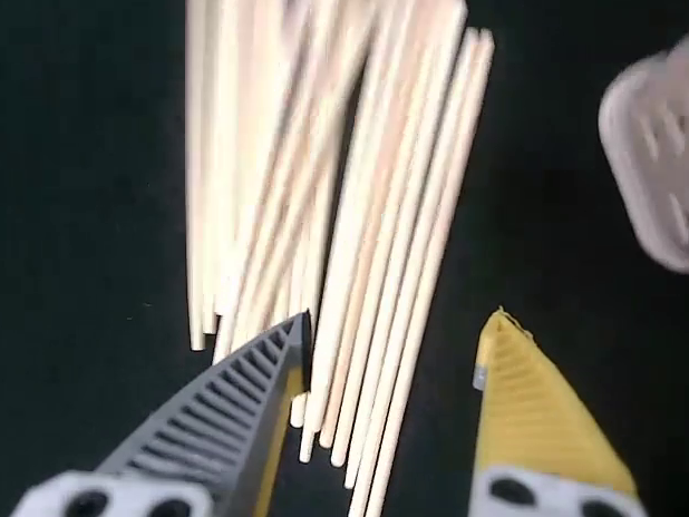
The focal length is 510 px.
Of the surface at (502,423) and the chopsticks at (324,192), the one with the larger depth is the chopsticks at (324,192).
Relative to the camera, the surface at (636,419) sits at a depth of 7 inches.
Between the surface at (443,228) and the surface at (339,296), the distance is 2 inches.
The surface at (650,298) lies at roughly 7 inches from the camera.
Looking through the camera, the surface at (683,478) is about 7 inches away.
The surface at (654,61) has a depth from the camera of 7 inches.
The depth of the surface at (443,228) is 7 inches.
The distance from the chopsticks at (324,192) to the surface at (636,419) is 6 inches.
